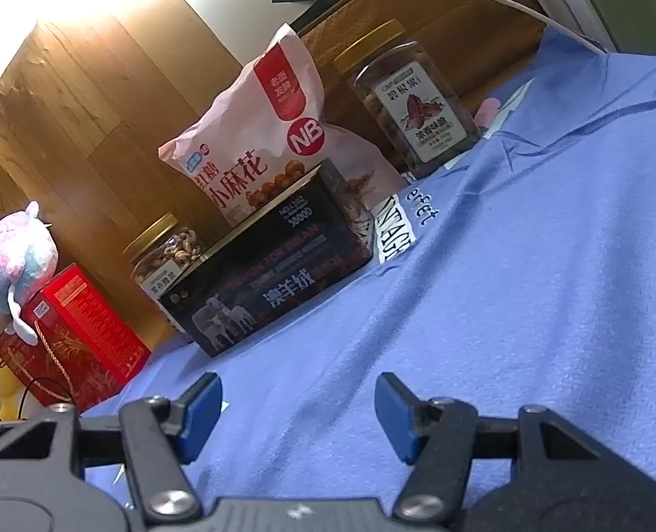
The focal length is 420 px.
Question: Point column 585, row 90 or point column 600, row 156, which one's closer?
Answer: point column 600, row 156

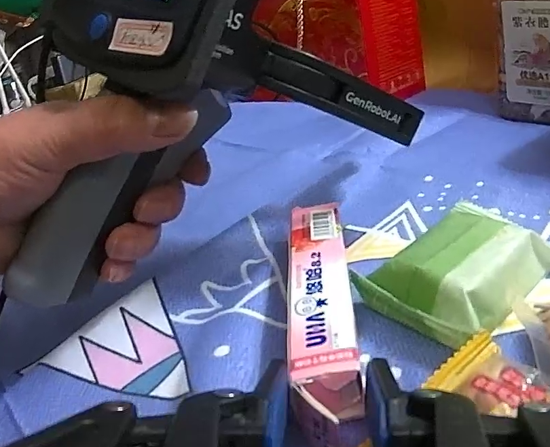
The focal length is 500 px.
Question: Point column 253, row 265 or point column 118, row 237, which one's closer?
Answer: point column 118, row 237

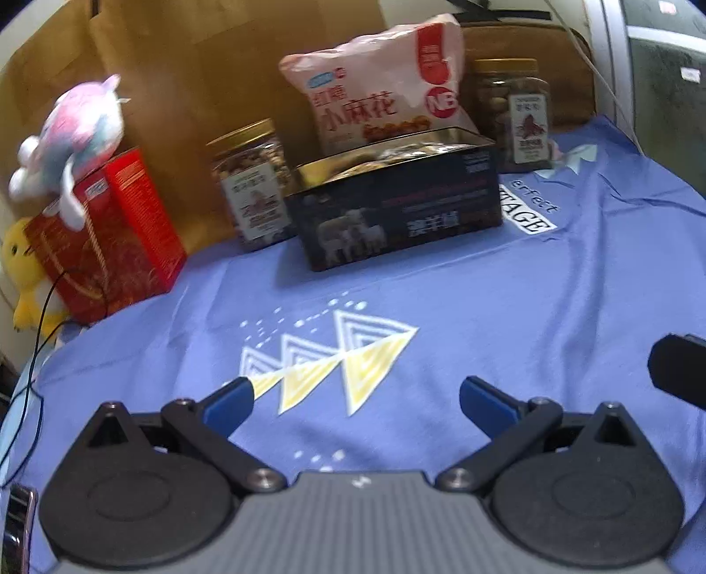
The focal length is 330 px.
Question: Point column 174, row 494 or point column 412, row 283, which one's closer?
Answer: point column 174, row 494

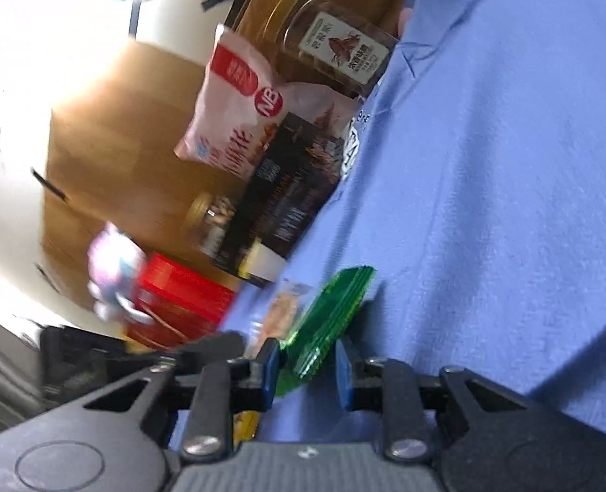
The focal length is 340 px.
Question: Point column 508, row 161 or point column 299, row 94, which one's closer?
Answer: point column 508, row 161

